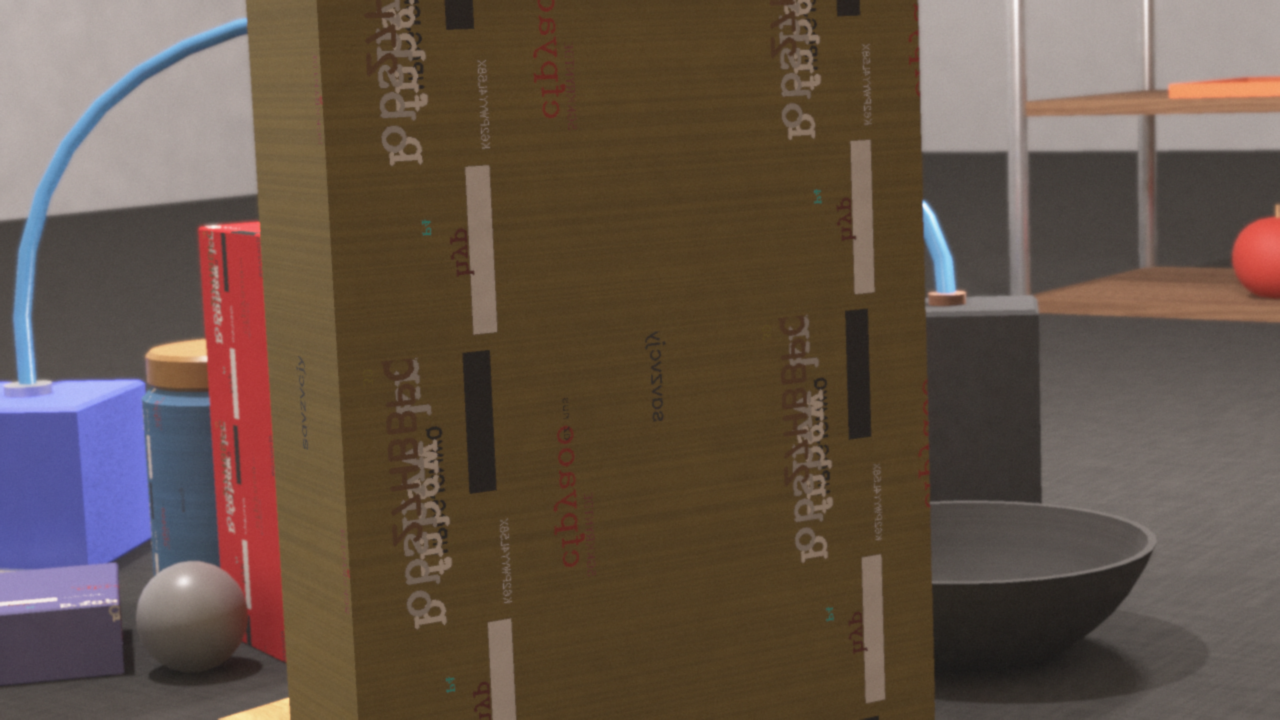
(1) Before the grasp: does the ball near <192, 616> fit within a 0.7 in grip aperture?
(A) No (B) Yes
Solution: A
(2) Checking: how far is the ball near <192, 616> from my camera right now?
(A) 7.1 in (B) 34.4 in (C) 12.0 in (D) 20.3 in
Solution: B
